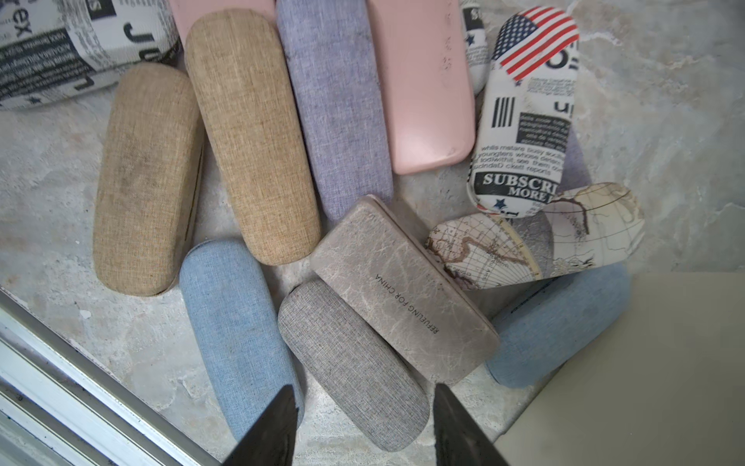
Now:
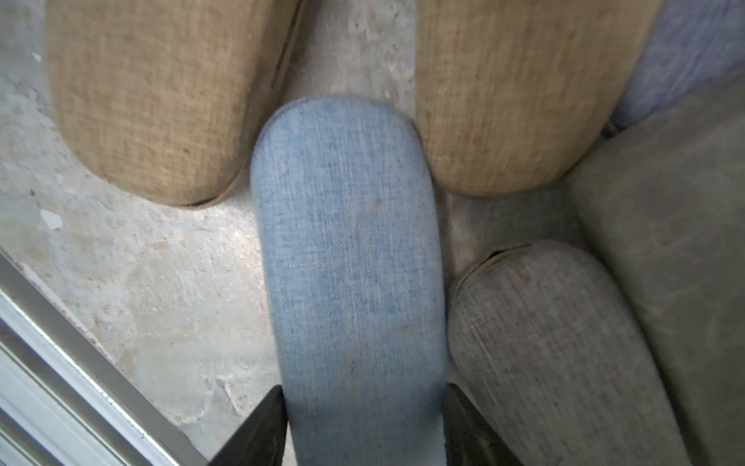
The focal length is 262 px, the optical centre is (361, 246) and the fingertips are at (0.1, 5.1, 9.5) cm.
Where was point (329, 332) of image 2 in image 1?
[217, 337]
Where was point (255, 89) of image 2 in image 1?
[177, 246]
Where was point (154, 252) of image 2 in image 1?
[138, 319]
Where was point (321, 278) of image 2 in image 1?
[210, 316]
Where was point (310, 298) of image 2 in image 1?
[207, 324]
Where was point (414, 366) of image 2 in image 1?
[263, 345]
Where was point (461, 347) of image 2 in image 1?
[281, 331]
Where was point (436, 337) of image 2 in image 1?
[272, 331]
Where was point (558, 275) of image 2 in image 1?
[309, 292]
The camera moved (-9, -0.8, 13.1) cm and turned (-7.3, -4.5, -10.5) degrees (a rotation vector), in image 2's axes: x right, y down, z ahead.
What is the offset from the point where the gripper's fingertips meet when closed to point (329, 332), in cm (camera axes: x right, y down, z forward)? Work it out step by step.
In image 1: (217, 337)
Lens distortion: small
Without the rotation = (217, 337) rotated by (7.3, 4.5, 10.5) degrees = (236, 275)
Shift in x = 236 − 329 = -93 px
Pixels from centre = 236 − 361 = -125 px
Depth = (focal length × move right − pixels from centre × move ahead) ÷ shift = (262 × (-9) − (-125) × 13.1) ÷ (-93) = (-2358 − (-1637.5)) ÷ (-93) = -720.5 ÷ (-93) = 7.7 cm
Right of the camera = (x − centre x) × depth ÷ focal length = (329 − 361) × 7.7 ÷ 262 = -0.9 cm
Down from the camera = (y − centre y) × depth ÷ focal length = (332 − 246) × 7.7 ÷ 262 = 2.5 cm
Offset = (right, down, depth) − fingertips = (-0.9, 2.5, 7.7) − (0.1, 5.1, 9.5) = (-1.0, -2.6, -1.8) cm
Between the fingers? no
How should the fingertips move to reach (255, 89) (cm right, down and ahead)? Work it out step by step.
In image 1: (177, 246)
Lens distortion: small, but non-square pixels can throw off triangulation
Estimated depth ≈ 7.9 cm
Right of the camera ≈ -3.2 cm
Down from the camera ≈ -4.4 cm
Offset = (right, down, depth) − fingertips = (-3.2, -4.4, 7.9) − (0.1, 5.1, 9.5) = (-3.3, -9.5, -1.6) cm
Between the fingers? no
